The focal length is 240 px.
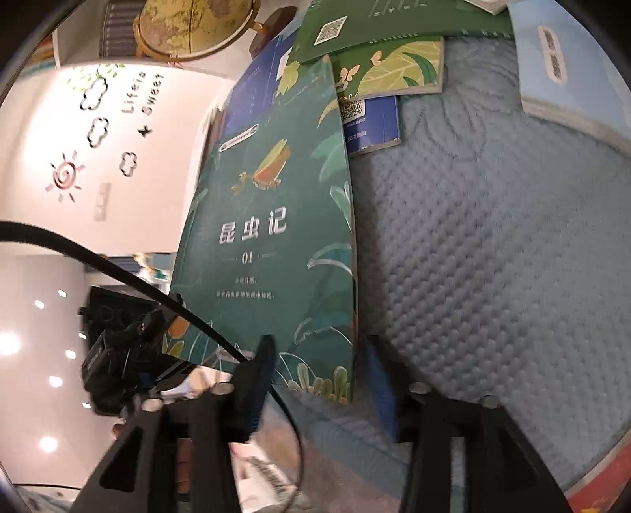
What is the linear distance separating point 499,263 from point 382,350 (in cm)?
6.0

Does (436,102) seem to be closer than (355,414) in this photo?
Yes

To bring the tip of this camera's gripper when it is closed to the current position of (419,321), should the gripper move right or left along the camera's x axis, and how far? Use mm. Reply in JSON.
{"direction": "right", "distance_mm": 40}

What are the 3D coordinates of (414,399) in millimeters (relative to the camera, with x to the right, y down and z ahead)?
(31, 39, 67)

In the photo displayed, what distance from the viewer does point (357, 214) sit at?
0.397 feet

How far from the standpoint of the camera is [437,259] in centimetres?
8.4

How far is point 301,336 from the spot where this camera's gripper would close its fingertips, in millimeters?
11

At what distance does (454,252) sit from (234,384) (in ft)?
0.314

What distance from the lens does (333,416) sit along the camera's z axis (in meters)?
0.130

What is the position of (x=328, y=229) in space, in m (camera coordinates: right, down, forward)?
(0.006, -0.026, 0.128)

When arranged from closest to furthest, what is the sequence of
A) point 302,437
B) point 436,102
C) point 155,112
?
point 436,102
point 302,437
point 155,112

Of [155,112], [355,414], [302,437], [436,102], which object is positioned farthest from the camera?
[155,112]

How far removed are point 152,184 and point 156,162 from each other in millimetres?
153

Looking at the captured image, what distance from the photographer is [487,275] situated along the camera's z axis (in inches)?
2.66

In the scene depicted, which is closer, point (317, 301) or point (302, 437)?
point (317, 301)

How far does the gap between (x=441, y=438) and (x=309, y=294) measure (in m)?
0.098

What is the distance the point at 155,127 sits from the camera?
3.821 feet

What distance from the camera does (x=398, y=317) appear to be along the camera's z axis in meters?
0.101

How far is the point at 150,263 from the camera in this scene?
175.0cm

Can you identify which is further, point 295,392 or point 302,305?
point 295,392

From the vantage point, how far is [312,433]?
145 millimetres

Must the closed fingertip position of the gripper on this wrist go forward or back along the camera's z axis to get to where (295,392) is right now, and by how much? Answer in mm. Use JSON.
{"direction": "forward", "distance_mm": 29}

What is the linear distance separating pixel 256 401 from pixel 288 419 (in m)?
0.108

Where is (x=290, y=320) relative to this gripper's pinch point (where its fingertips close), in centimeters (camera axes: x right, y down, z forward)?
(-1.7, -1.3, 0.7)

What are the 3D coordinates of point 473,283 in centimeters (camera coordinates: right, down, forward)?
(5.4, 0.2, 7.2)

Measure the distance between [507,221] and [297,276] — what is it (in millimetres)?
109

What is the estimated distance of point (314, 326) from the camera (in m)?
0.126
